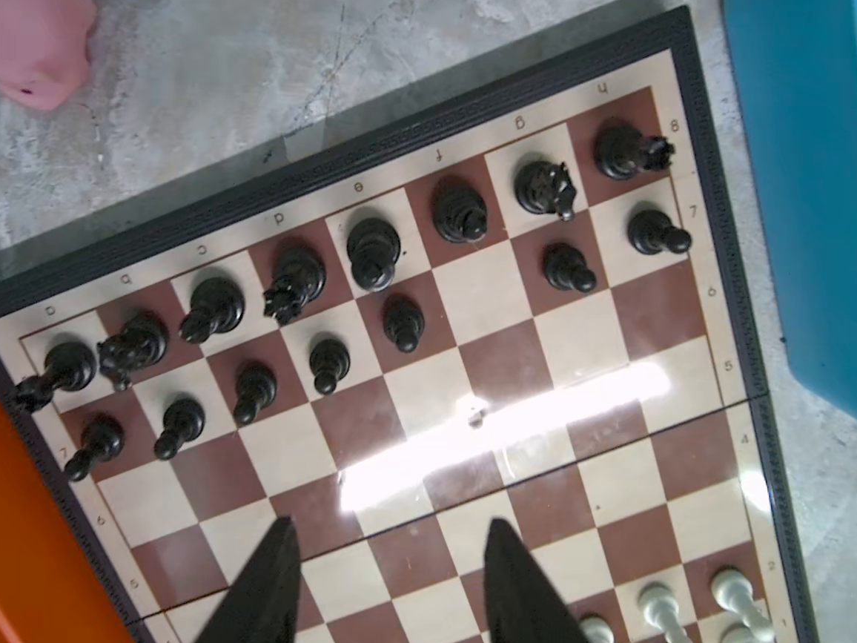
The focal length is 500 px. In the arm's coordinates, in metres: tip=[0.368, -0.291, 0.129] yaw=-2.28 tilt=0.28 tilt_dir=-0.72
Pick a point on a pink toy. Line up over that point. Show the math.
Pink toy: pixel (35, 28)
Spot straight below the gripper: (384, 343)
Offset right in the image ≈ -0.111 m
Offset up in the image ≈ 0.104 m
Image right, in the arm's axes = (cos(yaw), sin(yaw)) = (cos(-2.28), sin(-2.28)) = (-0.651, -0.759)
Image up, in the arm's axes = (-sin(yaw), cos(yaw)) = (0.759, -0.651)
Move = offset right × image right + offset up × image up = -0.111 × (-0.651, -0.759) + 0.104 × (0.759, -0.651) = (0.151, 0.017) m
Target = tip + move = (0.368, -0.291) + (0.151, 0.017) = (0.519, -0.274) m
Distance to move = √(0.151² + 0.017²) = 0.152 m
Already lined up (within 0.02 m)? 0.152 ≥ 0.02, so no
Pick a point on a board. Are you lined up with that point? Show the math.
Board: pixel (643, 492)
Spot straight below the gripper: (384, 343)
Offset right in the image ≈ 0.109 m
Offset up in the image ≈ -0.063 m
Image right, in the arm's axes = (cos(yaw), sin(yaw)) = (cos(-2.28), sin(-2.28)) = (-0.651, -0.759)
Image up, in the arm's axes = (-sin(yaw), cos(yaw)) = (0.759, -0.651)
Move = offset right × image right + offset up × image up = 0.109 × (-0.651, -0.759) + (-0.063) × (0.759, -0.651) = (-0.119, -0.042) m
Target = tip + move = (0.368, -0.291) + (-0.119, -0.042) = (0.249, -0.333) m
Distance to move = √((-0.119)² + (-0.042)²) = 0.126 m
Lined up (within 0.02 m)? 0.126 ≥ 0.02, so no
